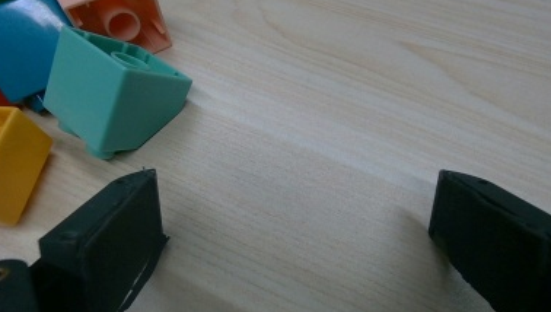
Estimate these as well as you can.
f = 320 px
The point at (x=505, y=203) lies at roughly 6.9 cm from the camera.
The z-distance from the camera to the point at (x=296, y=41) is 14.4 cm.
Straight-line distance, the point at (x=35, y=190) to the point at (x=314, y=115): 10.3 cm.
